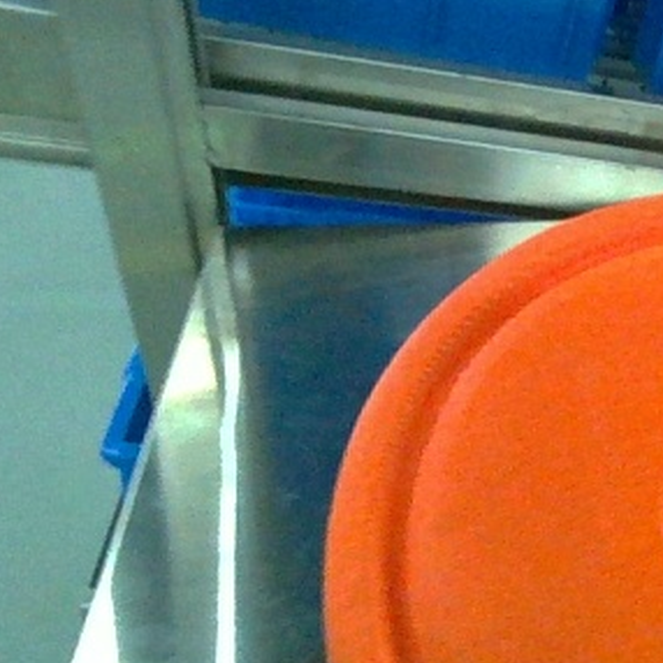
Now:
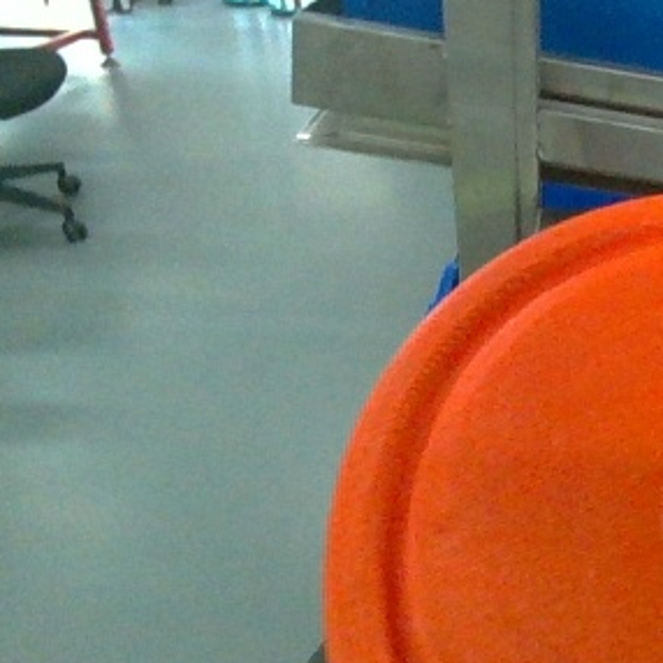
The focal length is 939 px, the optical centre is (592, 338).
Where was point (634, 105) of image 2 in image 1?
[335, 91]
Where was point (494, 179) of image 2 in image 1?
[156, 191]
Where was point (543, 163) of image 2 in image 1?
[219, 170]
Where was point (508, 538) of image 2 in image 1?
moved
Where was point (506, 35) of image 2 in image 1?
[140, 11]
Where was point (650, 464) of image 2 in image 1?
moved
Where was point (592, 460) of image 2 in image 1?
moved
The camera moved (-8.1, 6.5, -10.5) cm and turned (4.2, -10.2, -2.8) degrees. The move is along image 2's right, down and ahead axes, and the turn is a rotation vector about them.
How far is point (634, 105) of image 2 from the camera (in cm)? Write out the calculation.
In image 1: (335, 91)
Lens distortion: small
Corrected for the turn = (335, 91) rotated by (-4.2, 10.2, 2.8) degrees = (521, 162)
Disparity in x = 521 - 634 = -113 px
Pixels from centre = 521 - 592 = -71 px
Depth = (focal length × move right - pixels from centre × move ahead) / disparity = (939 × (-8.1) - (-71) × (-10.5)) / (-113) = (-7605.9 - 745.5) / (-113) = -8351.4 / (-113) = 73.9 cm
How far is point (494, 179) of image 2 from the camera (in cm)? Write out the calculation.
In image 1: (156, 191)
Lens distortion: small
Corrected for the turn = (156, 191) rotated by (-4.2, 10.2, 2.8) degrees = (354, 252)
Disparity in x = 354 - 494 = -140 px
Pixels from centre = 354 - 592 = -238 px
Depth = (focal length × move right - pixels from centre × move ahead) / disparity = (939 × (-8.1) - (-238) × (-10.5)) / (-140) = (-7605.9 - 2499) / (-140) = -10104.9 / (-140) = 72.2 cm
